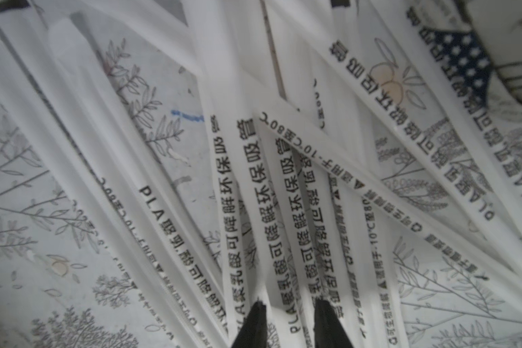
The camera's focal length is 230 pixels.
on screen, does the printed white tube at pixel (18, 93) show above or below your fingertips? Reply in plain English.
The printed white tube at pixel (18, 93) appears above the fingertips in the photo.
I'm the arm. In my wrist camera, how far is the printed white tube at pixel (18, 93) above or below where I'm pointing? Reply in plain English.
Approximately 8 centimetres up.
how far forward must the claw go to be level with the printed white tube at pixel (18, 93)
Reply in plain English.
Approximately 4 centimetres.
